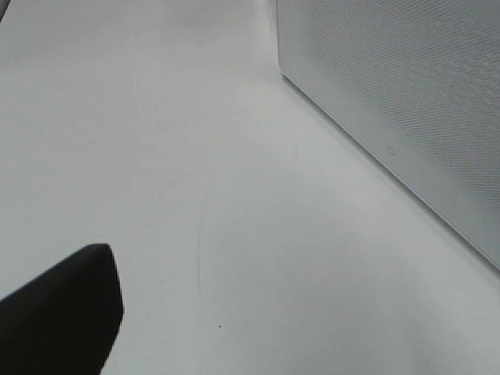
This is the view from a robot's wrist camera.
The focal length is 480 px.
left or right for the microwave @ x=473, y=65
right
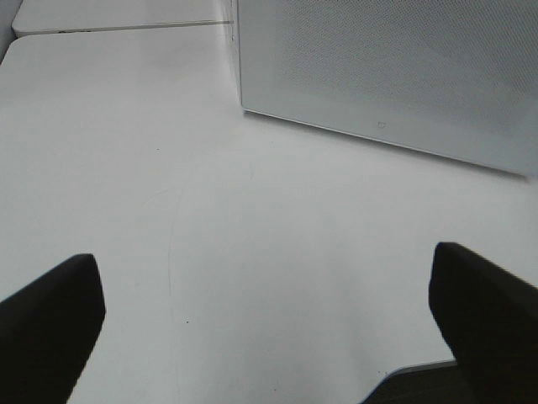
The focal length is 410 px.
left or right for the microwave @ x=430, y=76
right
